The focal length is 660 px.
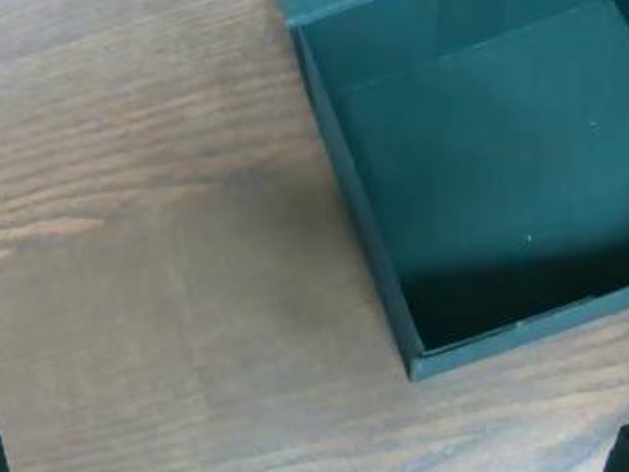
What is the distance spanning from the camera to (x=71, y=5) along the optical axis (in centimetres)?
45.9

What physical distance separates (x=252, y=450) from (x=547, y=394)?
0.518 feet

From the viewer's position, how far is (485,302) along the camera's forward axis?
357 mm

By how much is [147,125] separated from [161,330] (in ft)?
0.442

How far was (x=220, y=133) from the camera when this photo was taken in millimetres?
411

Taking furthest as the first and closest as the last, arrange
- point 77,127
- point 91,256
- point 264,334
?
1. point 77,127
2. point 91,256
3. point 264,334

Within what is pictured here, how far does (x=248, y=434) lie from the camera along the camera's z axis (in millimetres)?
354

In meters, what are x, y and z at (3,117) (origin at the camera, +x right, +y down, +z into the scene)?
(-0.212, -0.081, 0.436)

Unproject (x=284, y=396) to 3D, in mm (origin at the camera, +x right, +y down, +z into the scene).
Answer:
(-17, 88, 357)

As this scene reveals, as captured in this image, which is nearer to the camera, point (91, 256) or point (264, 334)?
point (264, 334)

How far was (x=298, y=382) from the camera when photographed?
1.175 feet

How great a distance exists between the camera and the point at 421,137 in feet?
1.284

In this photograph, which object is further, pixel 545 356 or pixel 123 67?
pixel 123 67

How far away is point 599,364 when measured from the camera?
34.1 centimetres

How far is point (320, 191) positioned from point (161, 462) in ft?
0.581

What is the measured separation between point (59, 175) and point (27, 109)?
0.193 ft

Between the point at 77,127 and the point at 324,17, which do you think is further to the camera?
the point at 77,127

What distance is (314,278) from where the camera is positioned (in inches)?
14.75

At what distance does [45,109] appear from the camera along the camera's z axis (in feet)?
1.425

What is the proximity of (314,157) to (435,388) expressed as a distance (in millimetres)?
152

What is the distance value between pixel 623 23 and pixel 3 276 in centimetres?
41.2

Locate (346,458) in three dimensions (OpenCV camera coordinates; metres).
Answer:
(0.017, 0.117, 0.343)

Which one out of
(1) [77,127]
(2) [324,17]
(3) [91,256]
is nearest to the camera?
(2) [324,17]
